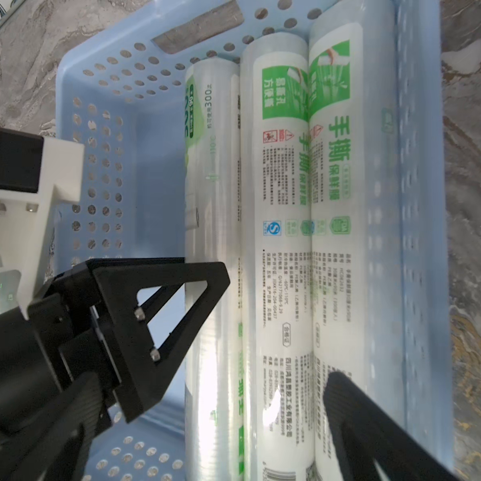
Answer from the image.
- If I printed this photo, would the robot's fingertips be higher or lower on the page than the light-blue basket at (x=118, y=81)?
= lower
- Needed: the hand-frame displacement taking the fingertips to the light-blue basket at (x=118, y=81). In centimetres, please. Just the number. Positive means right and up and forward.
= [-9.0, 9.6, 21.6]
